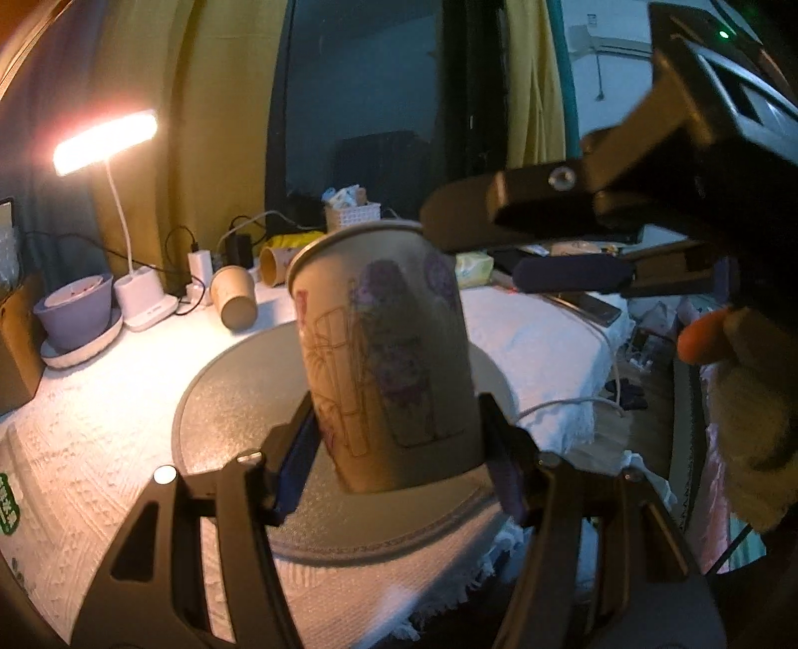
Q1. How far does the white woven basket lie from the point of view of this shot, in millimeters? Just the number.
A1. 595

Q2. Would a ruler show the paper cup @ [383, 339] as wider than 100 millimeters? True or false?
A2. False

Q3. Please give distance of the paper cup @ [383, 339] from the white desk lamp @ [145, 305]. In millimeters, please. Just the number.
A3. 519

